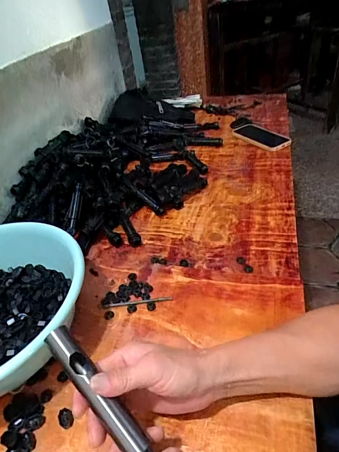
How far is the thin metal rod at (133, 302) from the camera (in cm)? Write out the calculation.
Edge pixels: (103, 306), (172, 298)
Physical size across the view ≈ 11.2 cm
Apparent size = sqrt((172 - 103)^2 + (306 - 298)^2) = 69 px
Focal length ≈ 310 px
Distance = focal length * physical size / apparent size = 310 * 11.2 / 69 = 50.3 cm
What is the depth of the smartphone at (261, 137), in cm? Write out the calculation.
Edge pixels: (235, 128), (286, 146)
Physical size across the view ≈ 15.4 cm
Apparent size = sqrt((286 - 235)^2 + (146 - 128)^2) = 54 px
Distance = focal length * physical size / apparent size = 310 * 15.4 / 54 = 88.4 cm
